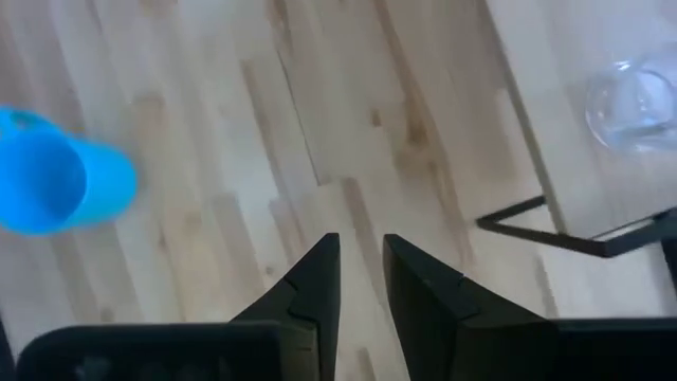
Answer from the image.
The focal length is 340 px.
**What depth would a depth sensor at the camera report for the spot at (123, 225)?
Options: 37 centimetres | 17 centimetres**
37 centimetres

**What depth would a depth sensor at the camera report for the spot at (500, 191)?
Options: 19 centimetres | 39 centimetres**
39 centimetres

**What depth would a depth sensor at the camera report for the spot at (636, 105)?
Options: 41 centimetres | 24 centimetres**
24 centimetres

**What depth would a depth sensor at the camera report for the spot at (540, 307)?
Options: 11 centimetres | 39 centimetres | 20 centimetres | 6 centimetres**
39 centimetres

